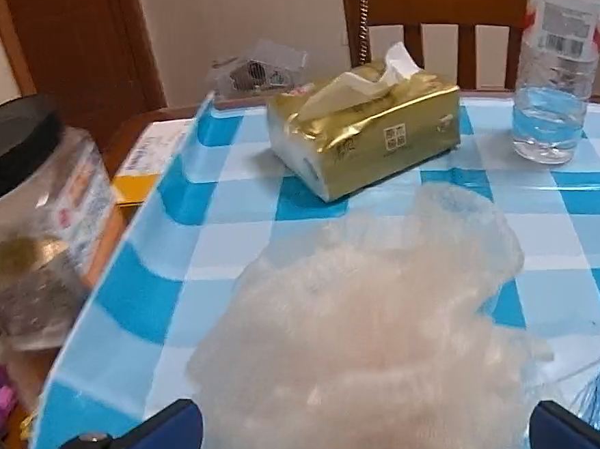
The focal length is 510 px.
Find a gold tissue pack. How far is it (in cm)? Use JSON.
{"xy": [343, 132], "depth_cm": 35.9}
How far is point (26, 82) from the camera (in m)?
1.037
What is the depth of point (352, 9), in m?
0.699
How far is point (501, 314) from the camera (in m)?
0.302
